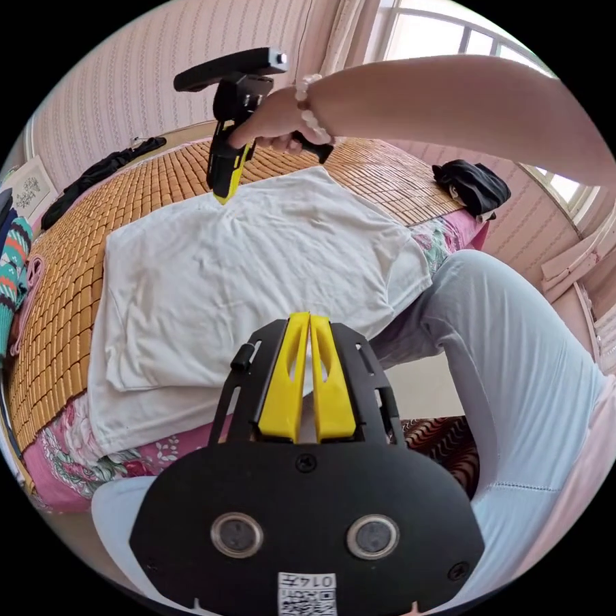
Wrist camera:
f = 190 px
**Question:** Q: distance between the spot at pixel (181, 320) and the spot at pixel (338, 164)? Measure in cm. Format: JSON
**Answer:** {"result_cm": 57.9}

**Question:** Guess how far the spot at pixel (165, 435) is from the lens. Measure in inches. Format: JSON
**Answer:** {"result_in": 5.1}

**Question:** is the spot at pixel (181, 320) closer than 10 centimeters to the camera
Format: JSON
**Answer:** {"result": false}

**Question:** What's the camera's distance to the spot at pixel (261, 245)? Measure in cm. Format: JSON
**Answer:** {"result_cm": 24.2}

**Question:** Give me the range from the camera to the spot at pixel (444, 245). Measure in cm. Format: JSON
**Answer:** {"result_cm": 34.7}

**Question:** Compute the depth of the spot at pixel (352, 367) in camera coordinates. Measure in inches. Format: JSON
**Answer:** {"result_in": 3.2}

